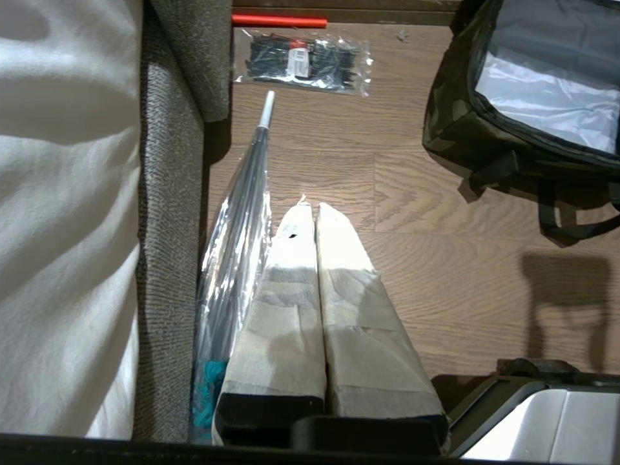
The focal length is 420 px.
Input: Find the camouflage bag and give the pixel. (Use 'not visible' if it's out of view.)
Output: (454,129)
